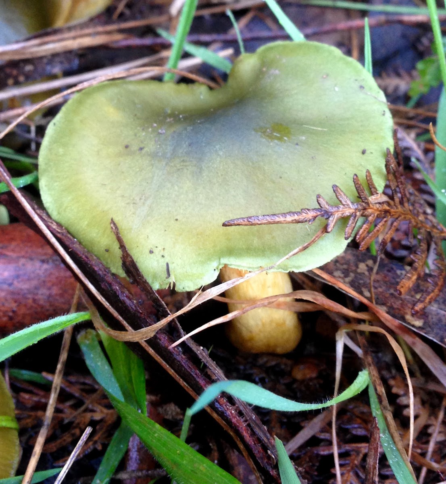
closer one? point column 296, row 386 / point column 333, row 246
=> Closer: point column 333, row 246
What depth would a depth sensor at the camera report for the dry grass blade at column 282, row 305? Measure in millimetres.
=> Approximately 132 mm.
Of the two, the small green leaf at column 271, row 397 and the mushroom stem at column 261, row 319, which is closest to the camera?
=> The nearer one is the small green leaf.
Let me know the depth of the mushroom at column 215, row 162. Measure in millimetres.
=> The mushroom at column 215, row 162 sits about 119 mm away.
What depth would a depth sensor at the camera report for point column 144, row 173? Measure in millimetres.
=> It's about 120 mm away.
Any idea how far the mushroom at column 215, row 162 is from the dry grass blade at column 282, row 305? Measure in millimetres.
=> 34 mm
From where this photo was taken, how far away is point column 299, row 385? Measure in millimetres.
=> Looks like 136 mm.
